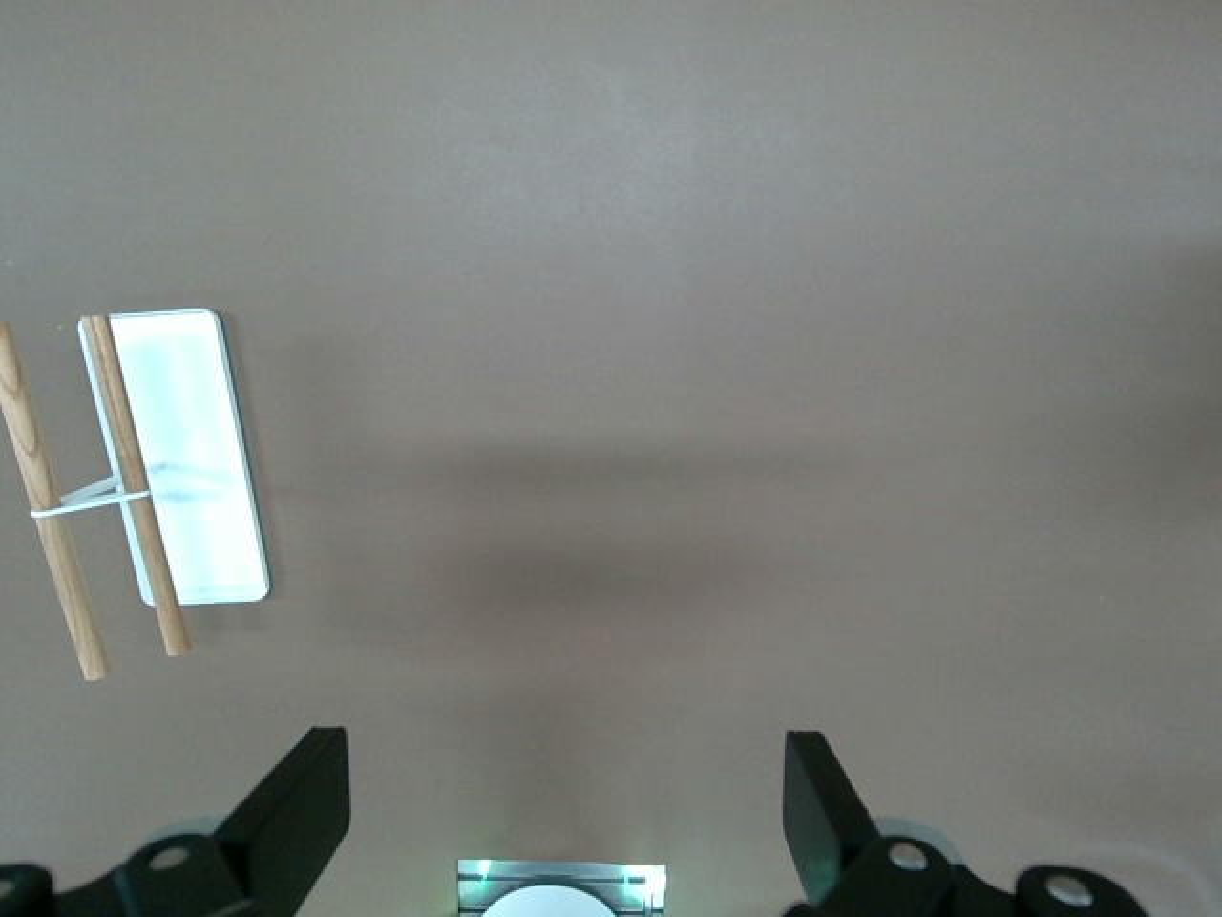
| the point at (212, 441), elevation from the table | 0 mm |
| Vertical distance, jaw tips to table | 431 mm |
